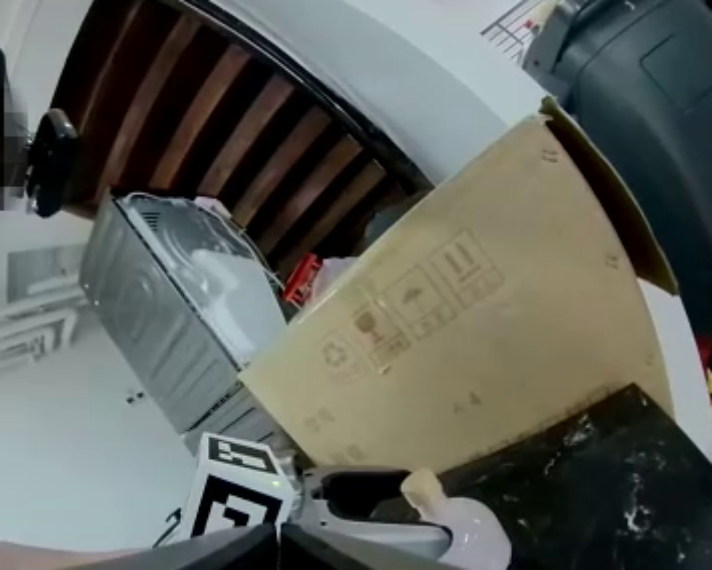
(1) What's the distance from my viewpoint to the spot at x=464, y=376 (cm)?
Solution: 34.5
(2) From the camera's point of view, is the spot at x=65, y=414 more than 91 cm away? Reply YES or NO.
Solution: YES
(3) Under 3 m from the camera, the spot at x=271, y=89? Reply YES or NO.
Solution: YES
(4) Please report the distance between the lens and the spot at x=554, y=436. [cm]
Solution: 30.7
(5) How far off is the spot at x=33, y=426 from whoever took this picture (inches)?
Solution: 47.7
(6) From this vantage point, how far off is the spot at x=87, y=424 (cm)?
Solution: 154.9
